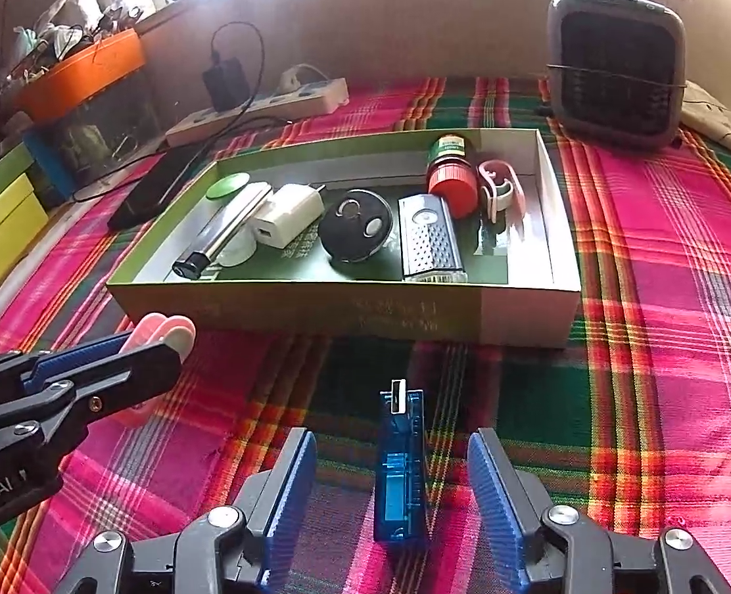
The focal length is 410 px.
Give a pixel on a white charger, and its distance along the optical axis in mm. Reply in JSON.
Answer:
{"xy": [286, 214], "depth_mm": 235}

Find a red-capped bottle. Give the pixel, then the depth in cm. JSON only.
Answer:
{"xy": [451, 175], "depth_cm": 21.2}

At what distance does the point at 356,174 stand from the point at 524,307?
173mm

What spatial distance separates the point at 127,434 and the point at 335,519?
4.73 inches

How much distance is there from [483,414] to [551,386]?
31 millimetres

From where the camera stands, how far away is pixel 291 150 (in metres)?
0.280

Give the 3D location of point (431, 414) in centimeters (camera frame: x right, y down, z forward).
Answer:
(2.5, 4.5, 14.9)

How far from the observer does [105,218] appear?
0.389m

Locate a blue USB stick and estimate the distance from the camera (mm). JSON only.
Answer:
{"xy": [401, 468], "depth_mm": 116}

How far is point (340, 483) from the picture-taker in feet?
0.447

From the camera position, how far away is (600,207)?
0.219m

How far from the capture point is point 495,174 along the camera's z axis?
23.1 centimetres

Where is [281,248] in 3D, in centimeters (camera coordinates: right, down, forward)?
(-5.1, -3.0, 24.3)

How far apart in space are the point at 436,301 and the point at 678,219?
0.188 metres

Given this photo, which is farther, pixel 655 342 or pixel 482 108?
pixel 482 108

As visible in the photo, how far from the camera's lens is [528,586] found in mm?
56

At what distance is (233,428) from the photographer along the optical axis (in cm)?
16.3

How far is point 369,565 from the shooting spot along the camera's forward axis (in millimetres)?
112

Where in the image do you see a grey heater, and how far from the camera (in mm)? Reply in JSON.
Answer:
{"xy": [618, 66], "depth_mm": 233}

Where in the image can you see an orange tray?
(83, 69)

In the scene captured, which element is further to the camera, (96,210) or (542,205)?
(96,210)

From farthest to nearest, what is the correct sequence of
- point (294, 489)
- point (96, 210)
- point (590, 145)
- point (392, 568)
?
point (96, 210) > point (590, 145) > point (392, 568) > point (294, 489)
